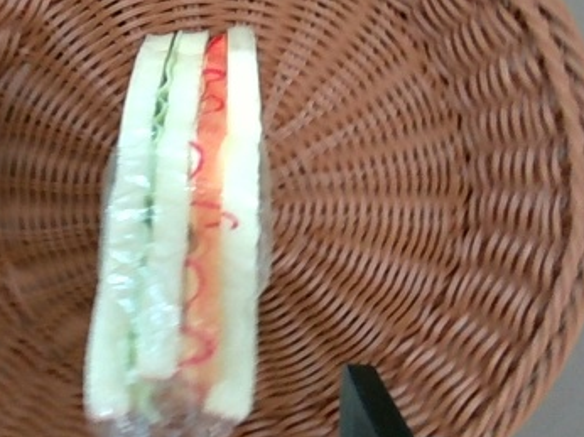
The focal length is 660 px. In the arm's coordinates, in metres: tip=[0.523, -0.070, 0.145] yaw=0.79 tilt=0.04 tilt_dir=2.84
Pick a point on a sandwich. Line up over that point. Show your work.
Sandwich: pixel (181, 238)
Spot straight below the gripper: (161, 333)
Error right in the image ≈ 0.005 m
Error up in the image ≈ 0.022 m
Image right, in the arm's axes = (cos(yaw), sin(yaw)) = (cos(0.79), sin(0.79)) = (0.704, 0.710)
Image up, in the arm's axes = (-sin(yaw), cos(yaw)) = (-0.710, 0.704)
Move = error right × image right + error up × image up = 0.005 × (0.704, 0.710) + 0.022 × (-0.710, 0.704) = (-0.012, 0.019) m
Goal = tip + move = (0.523, -0.070) + (-0.012, 0.019) = (0.511, -0.051) m
Length of the move = √((-0.012)² + 0.019²) = 0.022 m
Lined up already (within 0.02 m)? 0.022 ≥ 0.02, so no
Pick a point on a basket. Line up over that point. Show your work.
Basket: pixel (503, 88)
Spot straight below the gripper: (161, 333)
Error right in the image ≈ 0.130 m
Error up in the image ≈ 0.067 m
Image right, in the arm's axes = (cos(yaw), sin(yaw)) = (cos(0.79), sin(0.79)) = (0.704, 0.710)
Image up, in the arm's axes = (-sin(yaw), cos(yaw)) = (-0.710, 0.704)
Move = error right × image right + error up × image up = 0.130 × (0.704, 0.710) + 0.067 × (-0.710, 0.704) = (0.044, 0.139) m
Goal = tip + move = (0.523, -0.070) + (0.044, 0.139) = (0.567, 0.069) m
Length of the move = √(0.044² + 0.139²) = 0.146 m
Lined up already (within 0.02 m)? 0.146 ≥ 0.02, so no
